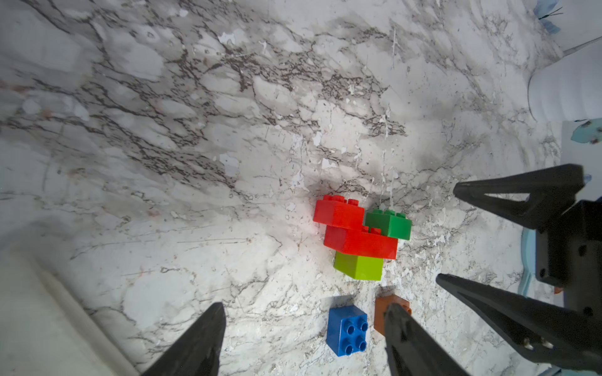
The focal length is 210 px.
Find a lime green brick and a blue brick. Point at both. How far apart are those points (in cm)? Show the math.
Lime green brick: pixel (362, 268), depth ≈ 18.2 cm
Blue brick: pixel (348, 319), depth ≈ 19.0 cm
Difference in the image plane ≈ 4.7 cm
Depth difference = 19.0 − 18.2 = 0.8 cm
Total distance = √(difference in the image plane² + depth difference²) = √(4.7² + 0.8²) = 4.8 cm
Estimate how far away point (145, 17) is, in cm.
13.8
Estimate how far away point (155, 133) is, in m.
0.141
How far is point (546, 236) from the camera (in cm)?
17.4
